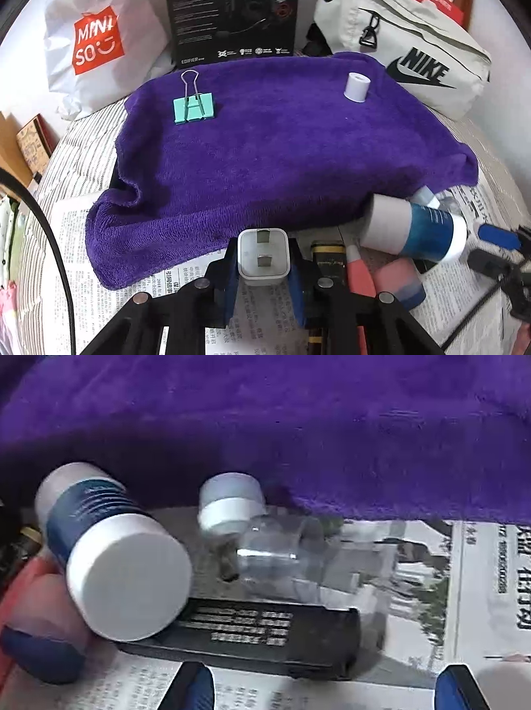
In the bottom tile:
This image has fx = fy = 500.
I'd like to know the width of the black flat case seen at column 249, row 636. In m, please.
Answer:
0.021 metres
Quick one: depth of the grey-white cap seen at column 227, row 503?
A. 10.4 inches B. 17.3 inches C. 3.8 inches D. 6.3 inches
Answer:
D. 6.3 inches
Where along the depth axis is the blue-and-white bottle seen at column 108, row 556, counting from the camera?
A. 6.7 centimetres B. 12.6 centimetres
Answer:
B. 12.6 centimetres
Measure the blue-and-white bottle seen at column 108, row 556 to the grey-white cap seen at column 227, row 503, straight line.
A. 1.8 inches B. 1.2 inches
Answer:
A. 1.8 inches
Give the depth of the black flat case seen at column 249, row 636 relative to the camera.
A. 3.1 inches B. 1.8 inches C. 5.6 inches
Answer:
C. 5.6 inches
